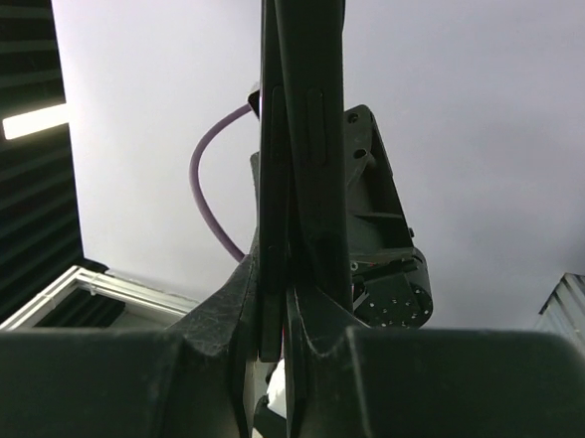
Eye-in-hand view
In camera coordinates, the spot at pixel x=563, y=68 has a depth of 51.1 cm.
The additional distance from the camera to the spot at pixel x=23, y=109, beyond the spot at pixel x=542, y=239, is 168.2 cm.
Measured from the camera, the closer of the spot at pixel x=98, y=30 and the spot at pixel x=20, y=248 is the spot at pixel x=98, y=30.
